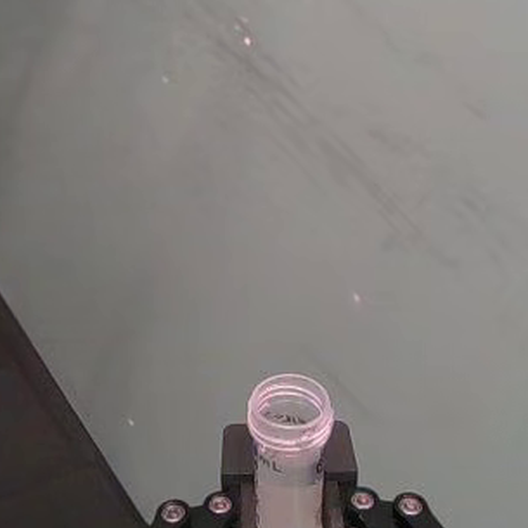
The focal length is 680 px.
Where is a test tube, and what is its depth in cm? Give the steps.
Pixel: (289, 416)
Opposite edges: (255, 477), (322, 477)
Size in pixels = 322 - 255 = 67 px
Real size ≈ 1.4 cm
Depth = focal length × real size / size in pixels = 680 × 1.4 / 67 = 14.2 cm
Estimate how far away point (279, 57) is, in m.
0.794
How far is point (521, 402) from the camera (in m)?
0.623
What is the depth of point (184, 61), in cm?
87.1
